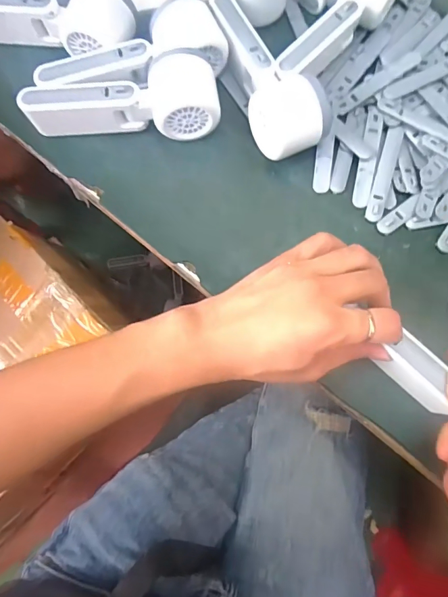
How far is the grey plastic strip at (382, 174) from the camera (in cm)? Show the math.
Edge pixels: (396, 126), (371, 222)
True size ~ 9.1 cm
Size in the image = sqrt((396 - 371)**2 + (222 - 126)**2) = 99 px
Focal length ~ 410 px
Distance from the camera = focal length * true size / size in the image = 410 * 9.1 / 99 = 37.7 cm
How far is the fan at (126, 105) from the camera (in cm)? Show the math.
Edge pixels: (16, 98), (219, 98)
True size ~ 18.3 cm
Size in the image = 219 - 16 = 203 px
Distance from the camera = focal length * true size / size in the image = 410 * 18.3 / 203 = 37.0 cm
